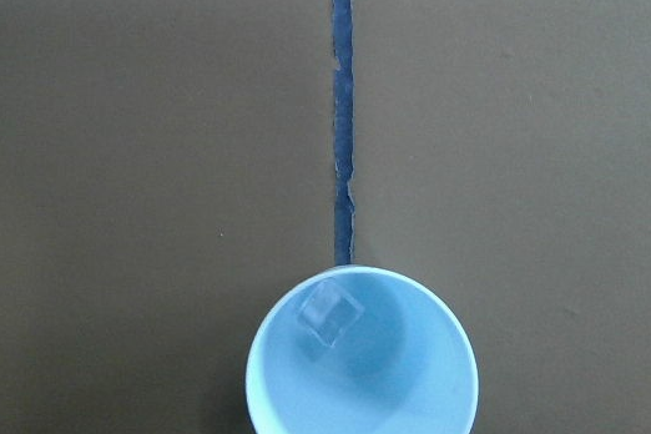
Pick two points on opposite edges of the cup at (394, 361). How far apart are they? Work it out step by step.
Real size ≈ 7.7 cm
Endpoints: (247, 361), (475, 361)
Size in the image = 475 - 247 = 228 px
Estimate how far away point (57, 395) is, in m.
0.279
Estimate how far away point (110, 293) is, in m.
0.280
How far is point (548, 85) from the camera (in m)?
0.276
